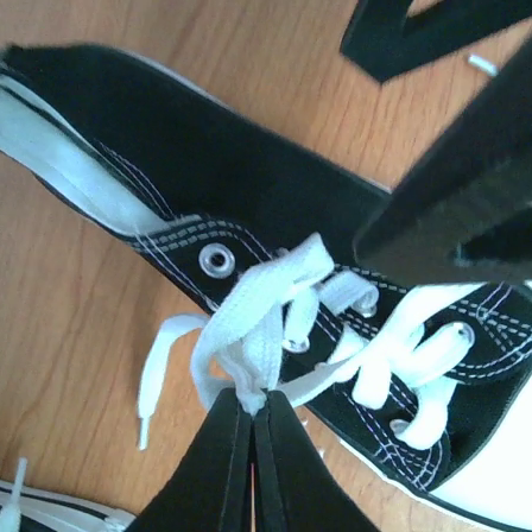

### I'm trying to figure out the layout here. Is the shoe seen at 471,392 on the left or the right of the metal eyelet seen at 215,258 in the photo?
right

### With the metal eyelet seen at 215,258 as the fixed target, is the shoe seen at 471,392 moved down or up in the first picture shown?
up

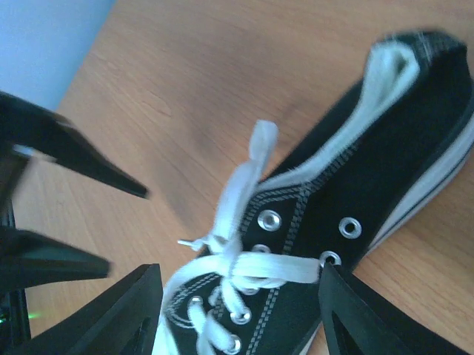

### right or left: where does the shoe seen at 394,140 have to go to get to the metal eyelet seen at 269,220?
left

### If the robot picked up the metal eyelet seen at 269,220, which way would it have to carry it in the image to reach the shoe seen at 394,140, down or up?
up

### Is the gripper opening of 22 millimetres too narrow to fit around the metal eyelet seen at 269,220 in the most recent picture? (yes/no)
no

